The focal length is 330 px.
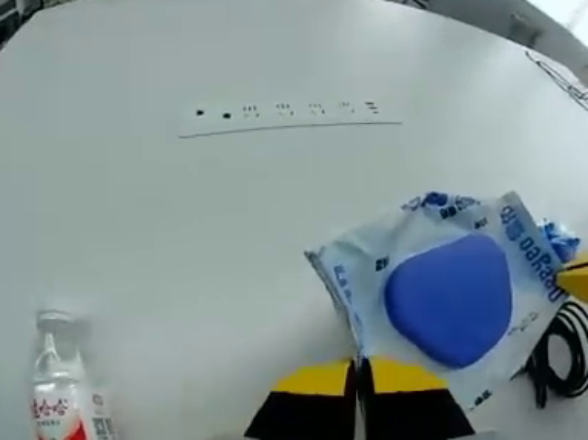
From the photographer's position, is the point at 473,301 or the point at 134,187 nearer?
the point at 473,301

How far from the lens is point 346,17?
2.033 feet

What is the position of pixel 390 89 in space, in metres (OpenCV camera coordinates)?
(0.144, -0.204, 0.457)

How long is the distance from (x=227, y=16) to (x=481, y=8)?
129.3 cm

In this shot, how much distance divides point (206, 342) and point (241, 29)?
503 millimetres

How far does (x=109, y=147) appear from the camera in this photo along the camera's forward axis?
0.301 meters

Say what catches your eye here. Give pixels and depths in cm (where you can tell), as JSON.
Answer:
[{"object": "bench", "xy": [168, 204], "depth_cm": 27.6}, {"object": "water bottle", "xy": [71, 420]}, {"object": "white-and-blue wipes pack", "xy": [452, 293], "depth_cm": 16.0}]

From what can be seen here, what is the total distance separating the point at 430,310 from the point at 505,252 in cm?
9.6

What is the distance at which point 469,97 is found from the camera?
20.12 inches

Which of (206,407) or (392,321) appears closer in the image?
(392,321)

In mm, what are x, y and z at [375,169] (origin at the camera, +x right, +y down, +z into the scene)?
(89, -56, 345)

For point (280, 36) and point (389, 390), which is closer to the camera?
point (389, 390)

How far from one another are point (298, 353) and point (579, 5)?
8.783 ft

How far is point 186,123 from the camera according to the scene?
1.109 feet

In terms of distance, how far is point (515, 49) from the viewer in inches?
35.77

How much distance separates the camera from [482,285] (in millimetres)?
170

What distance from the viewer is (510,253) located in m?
0.197

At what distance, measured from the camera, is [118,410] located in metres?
0.174
